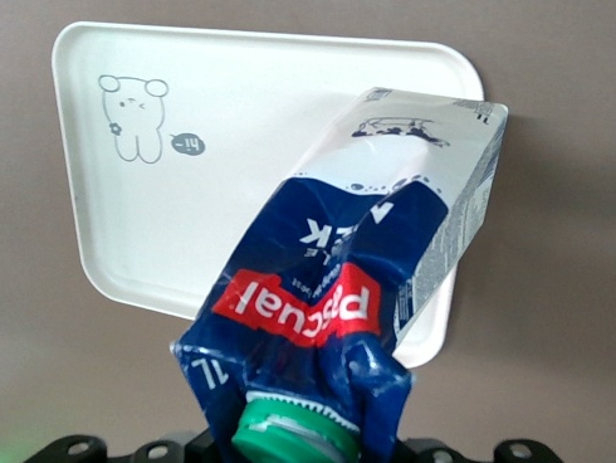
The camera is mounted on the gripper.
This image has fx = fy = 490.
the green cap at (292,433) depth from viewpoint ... 0.094 m
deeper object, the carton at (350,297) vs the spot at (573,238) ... The spot at (573,238)
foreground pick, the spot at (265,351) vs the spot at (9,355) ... The spot at (265,351)
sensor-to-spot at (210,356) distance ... 0.100 m
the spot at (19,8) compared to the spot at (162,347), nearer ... The spot at (19,8)
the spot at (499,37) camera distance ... 0.269 m
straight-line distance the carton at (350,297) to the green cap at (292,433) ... 0.029 m
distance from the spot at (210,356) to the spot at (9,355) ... 0.530 m
